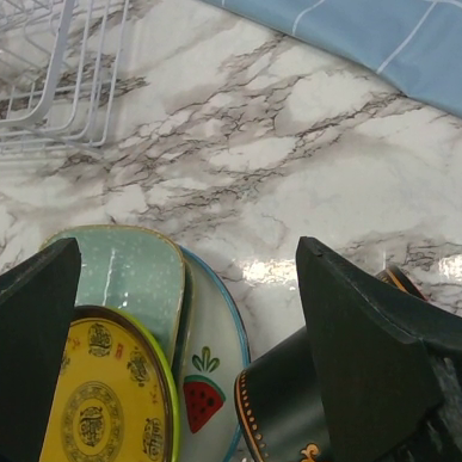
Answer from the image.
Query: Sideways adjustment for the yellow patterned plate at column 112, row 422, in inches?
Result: Left by 2.1 inches
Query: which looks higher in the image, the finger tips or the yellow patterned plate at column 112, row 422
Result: The finger tips
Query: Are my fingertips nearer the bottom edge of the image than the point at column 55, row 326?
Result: No
